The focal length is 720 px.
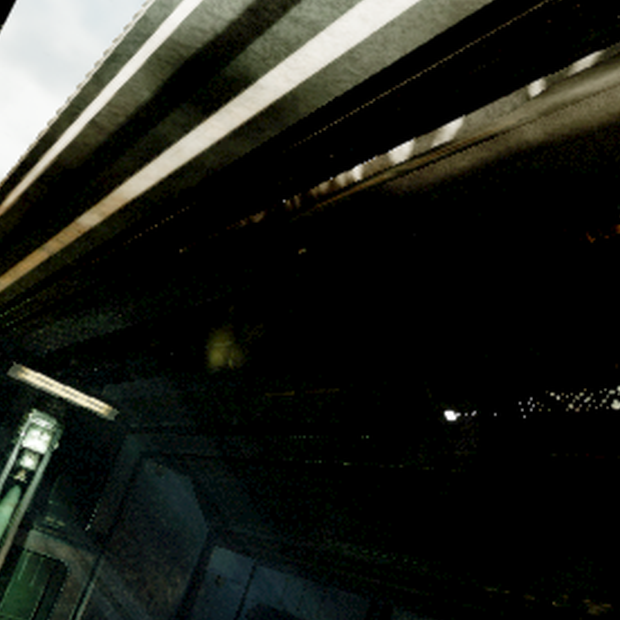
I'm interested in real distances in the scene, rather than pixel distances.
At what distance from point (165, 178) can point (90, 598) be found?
9.72 m

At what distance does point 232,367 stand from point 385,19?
254 inches

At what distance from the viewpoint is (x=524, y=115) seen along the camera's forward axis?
9.17ft

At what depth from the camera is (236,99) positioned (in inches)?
93.0

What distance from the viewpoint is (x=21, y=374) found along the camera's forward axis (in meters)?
10.3

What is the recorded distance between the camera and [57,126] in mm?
2905

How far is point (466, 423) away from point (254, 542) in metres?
6.24

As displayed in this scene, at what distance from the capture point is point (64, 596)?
417 inches

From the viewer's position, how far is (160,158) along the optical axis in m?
2.85

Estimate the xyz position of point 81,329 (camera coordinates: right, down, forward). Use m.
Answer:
(-2.87, 0.30, 9.16)

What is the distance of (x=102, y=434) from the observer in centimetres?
1134

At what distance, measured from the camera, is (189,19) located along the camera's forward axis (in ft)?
6.92

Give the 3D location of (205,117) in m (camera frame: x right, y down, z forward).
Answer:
(-0.35, -0.63, 2.51)

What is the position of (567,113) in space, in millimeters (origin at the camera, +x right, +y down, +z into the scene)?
(988, -733, 2831)

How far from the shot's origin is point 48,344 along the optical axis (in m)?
10.6
